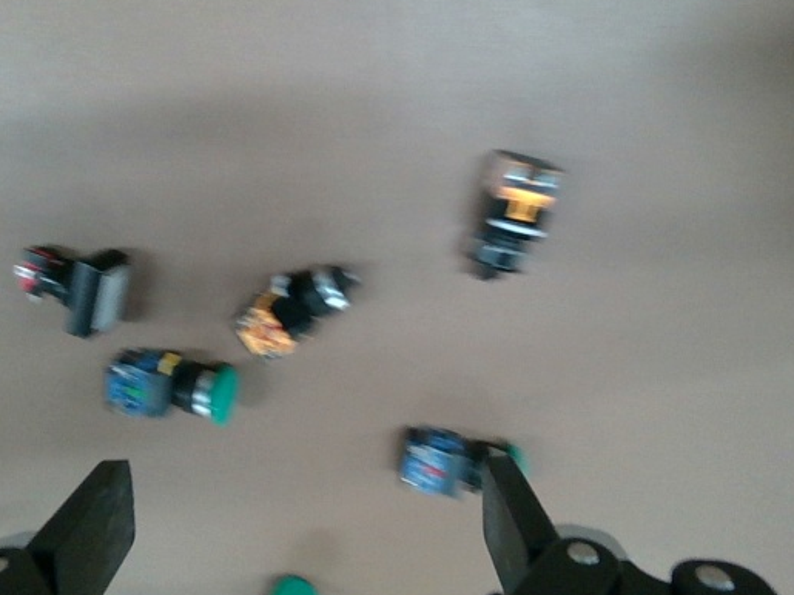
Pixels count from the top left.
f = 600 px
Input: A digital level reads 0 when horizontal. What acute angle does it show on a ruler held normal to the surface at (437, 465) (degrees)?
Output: 79 deg.
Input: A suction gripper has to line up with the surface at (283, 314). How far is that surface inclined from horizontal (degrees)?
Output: 5 deg.
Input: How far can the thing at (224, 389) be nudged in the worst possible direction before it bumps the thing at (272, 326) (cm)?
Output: 2.5 cm.
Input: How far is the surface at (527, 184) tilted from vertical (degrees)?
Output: 75 deg.
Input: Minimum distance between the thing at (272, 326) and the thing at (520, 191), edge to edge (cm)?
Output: 7.0 cm.
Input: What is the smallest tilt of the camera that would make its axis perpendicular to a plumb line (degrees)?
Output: 68 deg.
